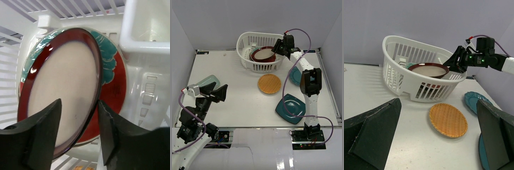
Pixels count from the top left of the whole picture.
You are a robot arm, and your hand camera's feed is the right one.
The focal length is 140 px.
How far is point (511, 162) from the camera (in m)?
0.074
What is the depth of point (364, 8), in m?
0.557
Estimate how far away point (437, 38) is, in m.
0.788
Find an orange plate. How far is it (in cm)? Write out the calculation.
Location: (448, 120)
Edge pixels: (432, 106), (464, 134)
Apparent size = sqrt((464 - 432)**2 + (134 - 106)**2) = 43 px
Actual size ~ 17.5 cm
Distance = focal length * actual size / apparent size = 140 * 17.5 / 43 = 57.0 cm
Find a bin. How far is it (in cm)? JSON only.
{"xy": [403, 70], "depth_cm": 49.8}
